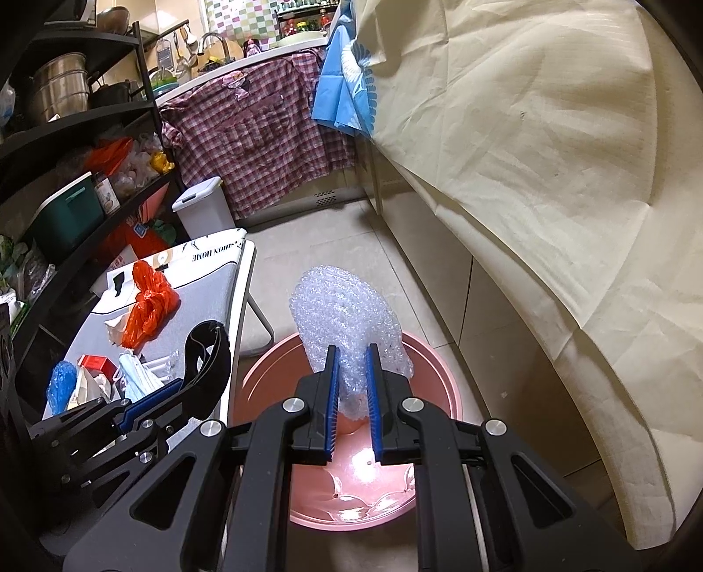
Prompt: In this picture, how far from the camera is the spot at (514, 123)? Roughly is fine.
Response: The estimated depth of the spot at (514, 123) from the camera is 118 mm.

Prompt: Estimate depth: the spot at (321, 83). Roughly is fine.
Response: The spot at (321, 83) is at a depth of 659 mm.

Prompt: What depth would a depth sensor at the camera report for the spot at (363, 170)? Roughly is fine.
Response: From where the picture was taken, the spot at (363, 170) is about 1028 mm away.

